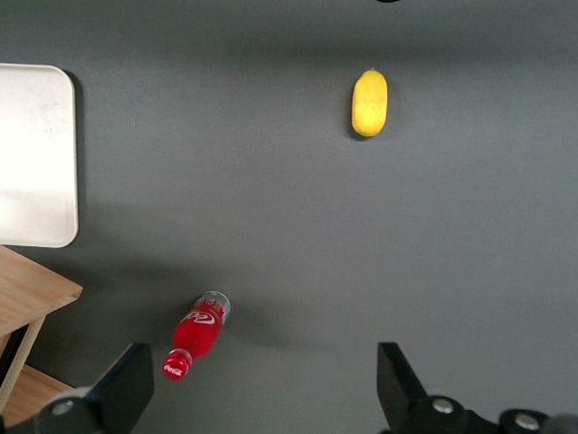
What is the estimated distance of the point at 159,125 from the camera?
1.844ft

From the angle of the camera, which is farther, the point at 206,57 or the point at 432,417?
the point at 206,57

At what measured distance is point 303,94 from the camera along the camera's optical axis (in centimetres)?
55.3

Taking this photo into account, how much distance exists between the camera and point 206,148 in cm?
56.6

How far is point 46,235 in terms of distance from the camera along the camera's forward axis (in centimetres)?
58.8

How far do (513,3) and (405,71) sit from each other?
0.172 m

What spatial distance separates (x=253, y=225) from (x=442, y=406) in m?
0.497

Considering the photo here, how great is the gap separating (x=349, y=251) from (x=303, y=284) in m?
0.087

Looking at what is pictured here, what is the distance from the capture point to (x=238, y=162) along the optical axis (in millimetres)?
568

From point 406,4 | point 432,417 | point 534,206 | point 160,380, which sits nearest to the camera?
point 432,417

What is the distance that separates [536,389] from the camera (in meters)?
0.613

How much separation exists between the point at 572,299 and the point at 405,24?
0.488 metres

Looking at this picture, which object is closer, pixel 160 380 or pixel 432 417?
pixel 432 417

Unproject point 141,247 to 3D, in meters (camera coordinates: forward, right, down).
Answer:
(0.590, -0.229, 0.048)

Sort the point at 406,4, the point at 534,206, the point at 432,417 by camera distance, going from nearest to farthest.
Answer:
the point at 432,417 < the point at 406,4 < the point at 534,206

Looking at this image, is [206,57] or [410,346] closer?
[206,57]

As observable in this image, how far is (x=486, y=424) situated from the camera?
0.097 m

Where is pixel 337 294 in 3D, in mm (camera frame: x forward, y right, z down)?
(595, 74, 120)

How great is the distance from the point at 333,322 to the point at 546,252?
0.342 m

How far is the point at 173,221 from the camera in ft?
1.912

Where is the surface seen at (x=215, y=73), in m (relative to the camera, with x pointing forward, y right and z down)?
(0.550, -0.107, -0.207)

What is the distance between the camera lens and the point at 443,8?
534mm

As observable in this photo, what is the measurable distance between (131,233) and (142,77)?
23.3cm
